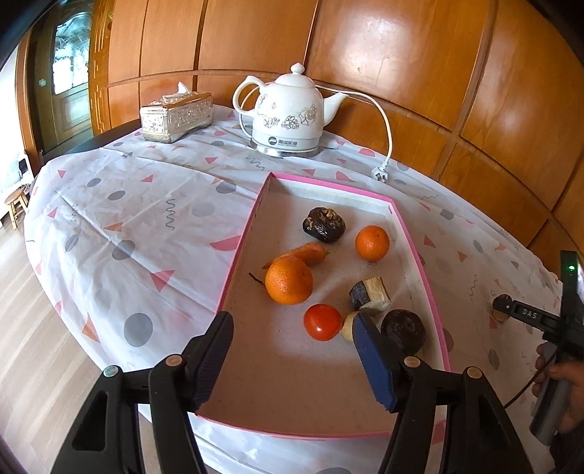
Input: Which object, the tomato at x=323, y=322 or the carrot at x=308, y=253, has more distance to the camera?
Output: the carrot
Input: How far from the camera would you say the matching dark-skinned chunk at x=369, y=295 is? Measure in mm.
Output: 179mm
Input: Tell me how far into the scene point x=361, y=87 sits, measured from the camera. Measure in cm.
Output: 43.4cm
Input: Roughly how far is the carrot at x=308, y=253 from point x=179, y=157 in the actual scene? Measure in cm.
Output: 34.0cm
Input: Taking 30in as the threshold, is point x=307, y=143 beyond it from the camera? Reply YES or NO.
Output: NO
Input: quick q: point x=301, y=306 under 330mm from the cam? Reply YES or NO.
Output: YES
